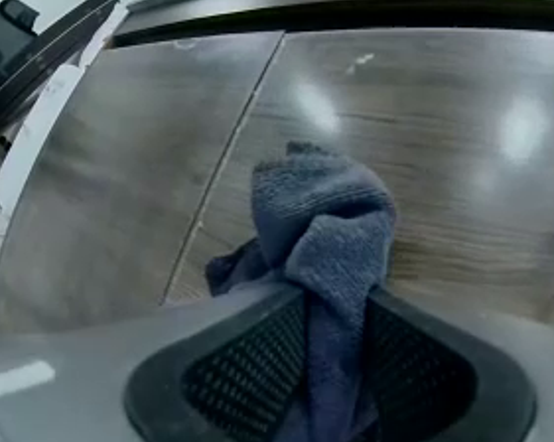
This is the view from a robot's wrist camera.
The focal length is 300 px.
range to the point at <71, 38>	192.2 cm
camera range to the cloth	10.4 cm
